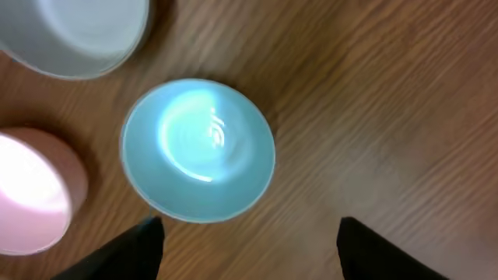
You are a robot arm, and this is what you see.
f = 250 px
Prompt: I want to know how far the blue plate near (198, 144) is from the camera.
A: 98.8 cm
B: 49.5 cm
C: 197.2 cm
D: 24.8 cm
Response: D

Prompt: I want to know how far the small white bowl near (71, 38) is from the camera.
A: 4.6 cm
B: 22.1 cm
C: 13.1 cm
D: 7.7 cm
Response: B

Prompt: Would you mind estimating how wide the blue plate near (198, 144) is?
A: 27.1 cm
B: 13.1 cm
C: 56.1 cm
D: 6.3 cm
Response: B

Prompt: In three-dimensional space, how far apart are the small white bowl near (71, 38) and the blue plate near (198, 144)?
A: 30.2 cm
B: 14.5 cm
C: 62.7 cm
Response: B

